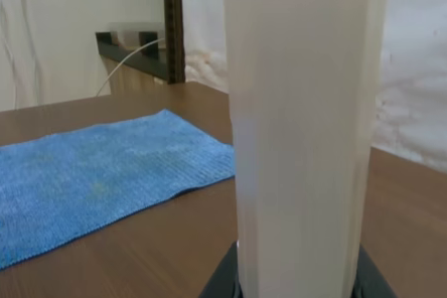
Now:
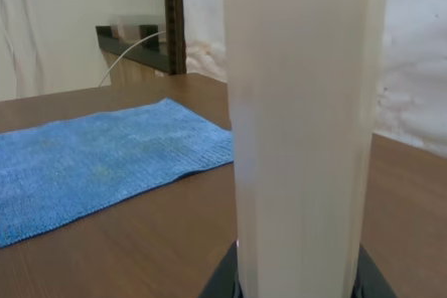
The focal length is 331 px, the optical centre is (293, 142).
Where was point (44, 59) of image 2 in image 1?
[44, 66]
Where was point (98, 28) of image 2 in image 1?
[97, 34]
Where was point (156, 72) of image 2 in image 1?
[155, 80]
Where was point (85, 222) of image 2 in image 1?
[80, 243]
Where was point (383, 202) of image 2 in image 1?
[381, 222]
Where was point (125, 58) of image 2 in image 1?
[125, 65]
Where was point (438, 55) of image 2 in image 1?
[436, 72]
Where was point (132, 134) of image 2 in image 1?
[130, 148]
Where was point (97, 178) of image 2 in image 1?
[94, 196]
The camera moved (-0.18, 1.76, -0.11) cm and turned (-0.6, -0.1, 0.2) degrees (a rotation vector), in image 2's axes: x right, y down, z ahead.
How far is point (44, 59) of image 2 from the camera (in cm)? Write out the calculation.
Same point in image 1: (44, 66)
Lens distortion: small
Corrected for the turn = (44, 66) rotated by (0.6, 0.1, -0.2) degrees = (44, 63)
Shift in y = 63 - 59 = 4 px, too small to triangulate
Estimated depth ≈ 126.2 cm
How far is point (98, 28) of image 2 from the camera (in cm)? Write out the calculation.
Same point in image 1: (97, 34)
Lens distortion: small
Corrected for the turn = (97, 34) rotated by (0.6, 0.1, -0.2) degrees = (97, 31)
Shift in y = 31 - 28 = 3 px, too small to triangulate
Estimated depth ≈ 138.4 cm
